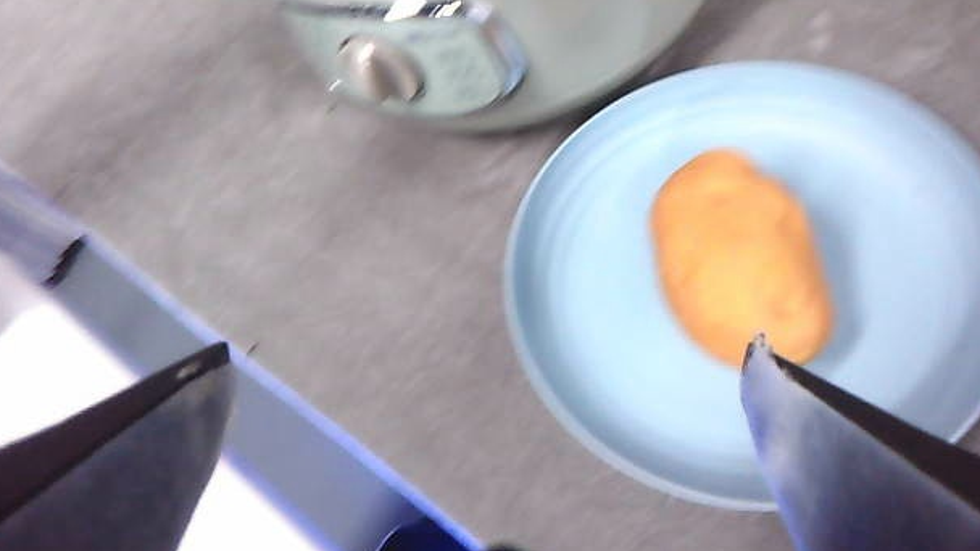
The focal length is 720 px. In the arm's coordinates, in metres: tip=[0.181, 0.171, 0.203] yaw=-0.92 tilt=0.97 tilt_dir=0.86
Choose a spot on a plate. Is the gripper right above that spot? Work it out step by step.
Plate: at (608, 305)
Spot straight below the gripper: (625, 541)
Offset right in the image ≈ 0.002 m
Offset up in the image ≈ 0.099 m
Image right, in the arm's axes = (cos(yaw), sin(yaw)) = (cos(-0.92), sin(-0.92)) = (0.606, -0.796)
Image up, in the arm's axes = (-sin(yaw), cos(yaw)) = (0.796, 0.606)
Move = offset right × image right + offset up × image up = 0.002 × (0.606, -0.796) + 0.099 × (0.796, 0.606) = (0.080, 0.058) m
Goal = tip + move = (0.181, 0.171) + (0.080, 0.058) = (0.261, 0.229) m
Distance to move = √(0.080² + 0.058²) = 0.099 m
Lined up (within 0.02 m)? 0.099 ≥ 0.02, so no
